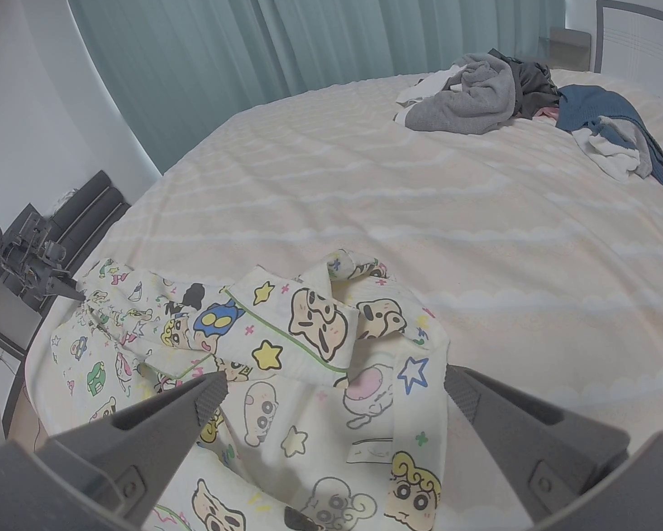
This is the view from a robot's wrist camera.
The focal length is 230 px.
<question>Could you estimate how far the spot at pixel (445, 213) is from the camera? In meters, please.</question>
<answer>0.238</answer>
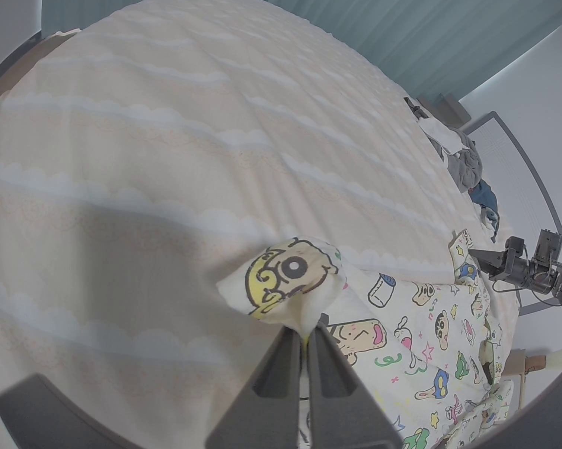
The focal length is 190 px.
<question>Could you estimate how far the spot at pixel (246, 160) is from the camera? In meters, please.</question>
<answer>0.148</answer>
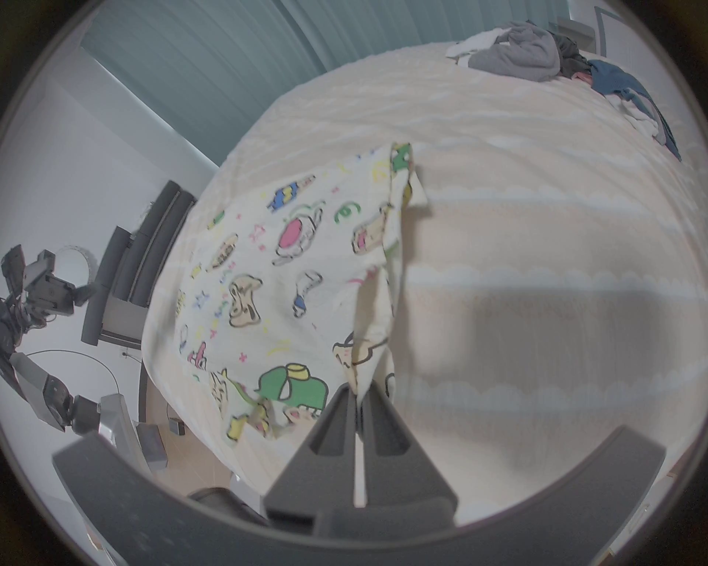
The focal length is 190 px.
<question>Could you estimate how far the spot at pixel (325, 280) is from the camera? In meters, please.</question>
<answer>0.116</answer>
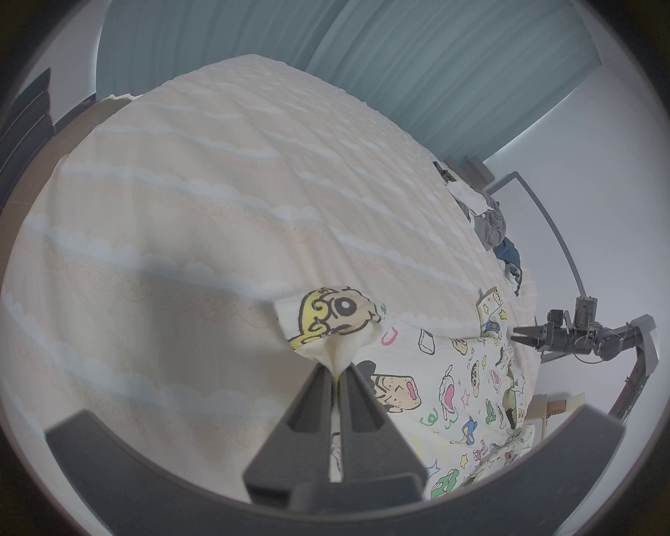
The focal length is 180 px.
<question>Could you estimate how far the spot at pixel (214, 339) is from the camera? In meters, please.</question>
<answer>0.093</answer>
